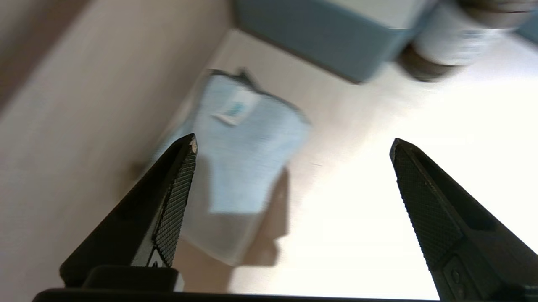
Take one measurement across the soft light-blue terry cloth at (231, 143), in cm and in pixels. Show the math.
True size ≈ 15.0 cm
Edges: (183, 235), (260, 91)
Apparent size = sqrt((260 - 183)^2 + (235 - 91)^2) = 163 px
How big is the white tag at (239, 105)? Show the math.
True size ≈ 3.7 cm
Edges: (225, 122), (252, 91)
Apparent size = sqrt((252 - 225)^2 + (122 - 91)^2) = 41 px
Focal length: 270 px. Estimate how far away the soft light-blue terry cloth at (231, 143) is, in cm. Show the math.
Distance = focal length * true size / apparent size = 270 * 15.0 / 163 = 24.8 cm
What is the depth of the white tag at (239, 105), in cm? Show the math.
Distance = focal length * true size / apparent size = 270 * 3.7 / 41 = 24.4 cm
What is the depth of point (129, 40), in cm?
17.3
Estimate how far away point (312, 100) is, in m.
0.287
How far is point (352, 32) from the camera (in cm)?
22.4
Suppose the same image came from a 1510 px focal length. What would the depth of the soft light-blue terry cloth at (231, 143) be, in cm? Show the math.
Distance = focal length * true size / apparent size = 1510 * 15.0 / 163 = 139.0 cm
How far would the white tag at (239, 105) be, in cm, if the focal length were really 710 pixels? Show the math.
Distance = focal length * true size / apparent size = 710 * 3.7 / 41 = 64.1 cm
